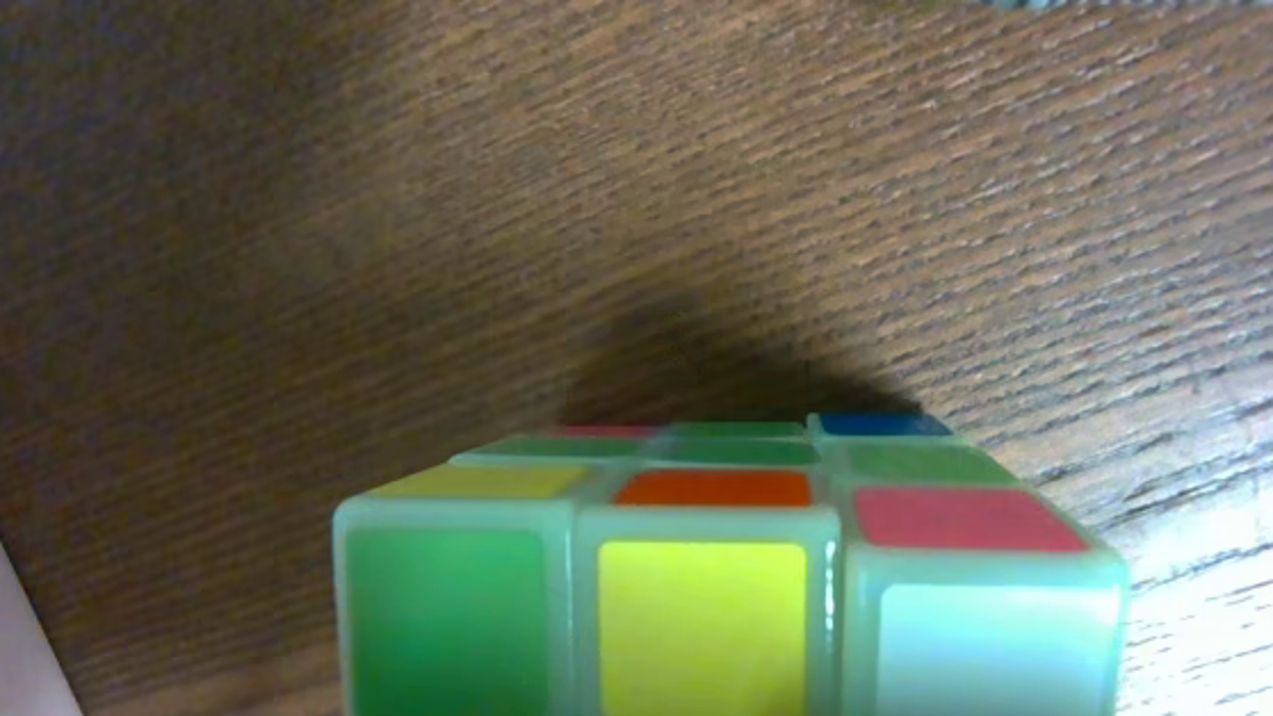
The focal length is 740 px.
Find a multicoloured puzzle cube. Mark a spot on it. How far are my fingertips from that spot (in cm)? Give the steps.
Where the fingertips would meet: at (703, 679), depth: about 9.5 cm
Multicoloured puzzle cube: at (694, 619), depth: about 5.7 cm
Ahead = object depth - fingertip depth = 5.7 - 9.5 = -3.8 cm
Right of the fingertips: about -0.1 cm
Down from the fingertips: about -1.9 cm
Straight-line distance = sqrt(ahead^2 + right^2 + down^2) = sqrt((-3.8)^2 + (-0.1)^2 + (-1.9)^2) = 4.2 cm
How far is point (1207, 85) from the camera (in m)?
0.094
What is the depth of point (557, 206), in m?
0.106
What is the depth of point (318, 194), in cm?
10.9
